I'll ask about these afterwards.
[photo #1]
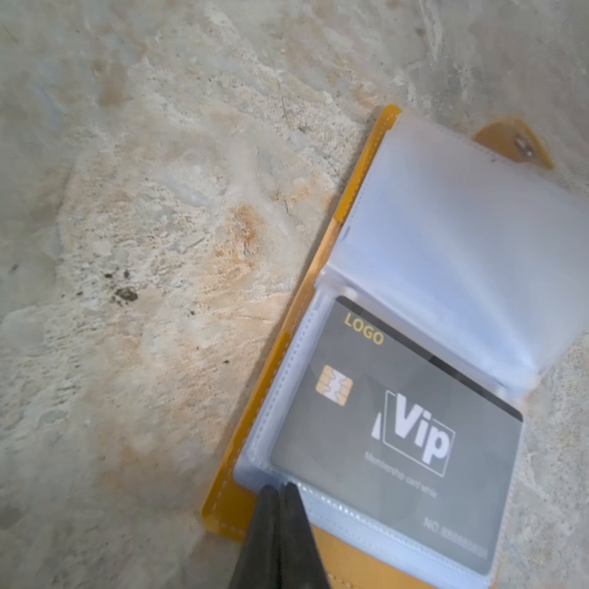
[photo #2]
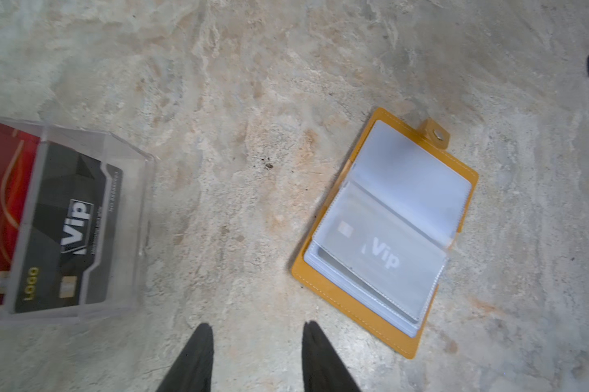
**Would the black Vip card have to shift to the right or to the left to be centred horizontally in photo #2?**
Right.

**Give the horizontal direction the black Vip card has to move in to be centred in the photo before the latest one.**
Left.

